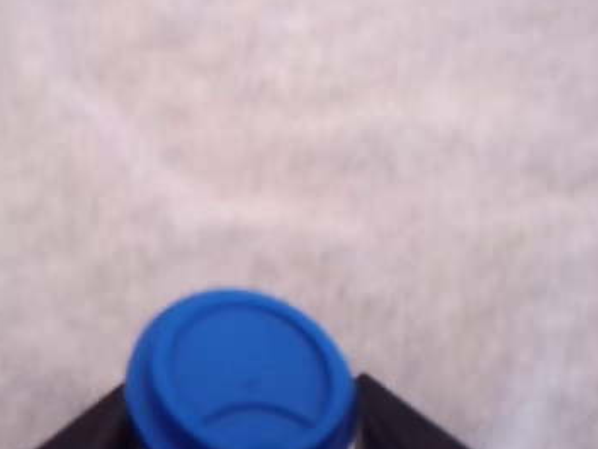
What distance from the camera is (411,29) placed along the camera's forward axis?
0.715 ft

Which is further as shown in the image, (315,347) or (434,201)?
(434,201)

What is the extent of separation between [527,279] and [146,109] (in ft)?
0.320

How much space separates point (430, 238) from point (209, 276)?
0.052 meters

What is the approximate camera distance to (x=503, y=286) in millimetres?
177

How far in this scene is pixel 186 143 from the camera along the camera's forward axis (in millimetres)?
187

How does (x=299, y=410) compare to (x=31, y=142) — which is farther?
(x=31, y=142)

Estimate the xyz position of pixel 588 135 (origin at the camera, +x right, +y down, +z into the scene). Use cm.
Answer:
(7.4, -2.3, 20.7)

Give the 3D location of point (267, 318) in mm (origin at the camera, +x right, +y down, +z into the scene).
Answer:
(-5, 14, 114)

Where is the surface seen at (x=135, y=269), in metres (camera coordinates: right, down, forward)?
(-0.036, 0.010, 0.165)

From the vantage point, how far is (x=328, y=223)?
0.179m

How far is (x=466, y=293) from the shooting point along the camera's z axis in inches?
6.85

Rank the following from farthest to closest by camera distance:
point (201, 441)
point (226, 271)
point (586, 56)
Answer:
point (586, 56) > point (226, 271) > point (201, 441)

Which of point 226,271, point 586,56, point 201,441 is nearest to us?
point 201,441

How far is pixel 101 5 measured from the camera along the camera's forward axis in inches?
8.04

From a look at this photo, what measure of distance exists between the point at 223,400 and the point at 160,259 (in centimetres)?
6.9

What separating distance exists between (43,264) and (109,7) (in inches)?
3.13

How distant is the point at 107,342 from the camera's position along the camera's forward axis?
0.154 meters

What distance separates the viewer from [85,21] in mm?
200

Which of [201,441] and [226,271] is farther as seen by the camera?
[226,271]

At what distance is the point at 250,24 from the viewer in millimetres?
209

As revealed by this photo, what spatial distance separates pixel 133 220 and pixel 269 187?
0.109ft
